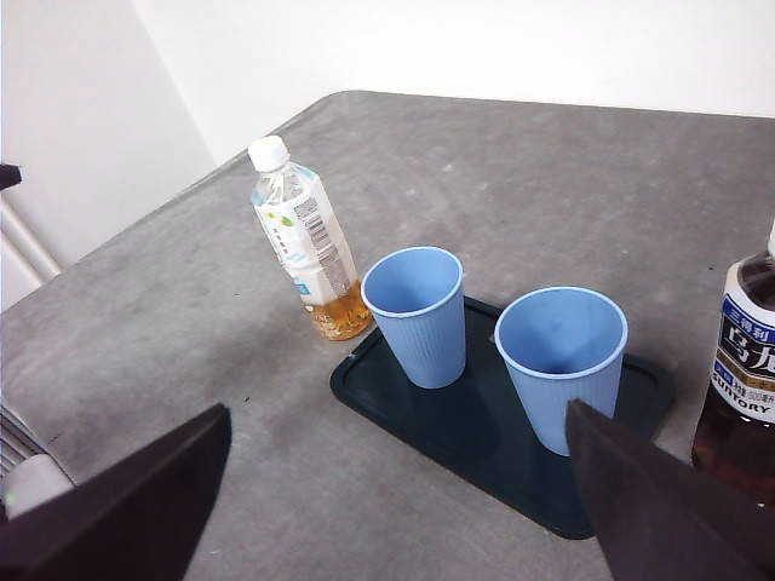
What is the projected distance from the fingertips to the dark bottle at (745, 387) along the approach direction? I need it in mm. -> Along where the gripper points, the separation between its tips and the dark bottle at (745, 387) is 141 mm.
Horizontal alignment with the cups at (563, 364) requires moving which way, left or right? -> The cups at (563, 364) lies to the gripper's right.
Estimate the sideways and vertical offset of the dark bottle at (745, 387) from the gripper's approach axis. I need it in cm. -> To line the gripper up with the dark bottle at (745, 387) in its own frame, it should move 17.9 cm to the right and 7.8 cm down.
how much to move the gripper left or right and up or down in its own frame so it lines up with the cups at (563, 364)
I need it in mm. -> The in-plane displacement from the gripper axis to the cups at (563, 364) amounts to 128 mm to the right and 135 mm down.
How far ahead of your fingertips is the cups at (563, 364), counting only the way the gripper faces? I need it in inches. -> In the gripper's forward direction, the gap from the tips to the cups at (563, 364) measures 10.5 in.
